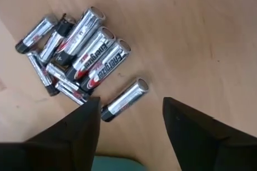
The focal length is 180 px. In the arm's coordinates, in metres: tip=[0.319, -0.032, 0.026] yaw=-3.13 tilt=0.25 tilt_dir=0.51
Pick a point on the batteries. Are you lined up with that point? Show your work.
Batteries: pixel (81, 55)
Where the gripper would land: (141, 83)
Error right in the picture: about -0.044 m
Error up in the picture: about 0.020 m
Picture right, in the arm's axes = (cos(yaw), sin(yaw)) = (cos(-3.13), sin(-3.13)) = (-1.000, -0.012)
Picture up, in the arm's axes = (-sin(yaw), cos(yaw)) = (0.012, -1.000)
Move = error right * picture right + error up * picture up = -0.044 * (-1.000, -0.012) + 0.020 * (0.012, -1.000) = (0.044, -0.019) m
Target = tip + move = (0.319, -0.032) + (0.044, -0.019) = (0.363, -0.051) m
Length of the move = sqrt(0.044^2 + (-0.019)^2) = 0.048 m
Lined up (within 0.02 m)? 0.048 >= 0.02, so no
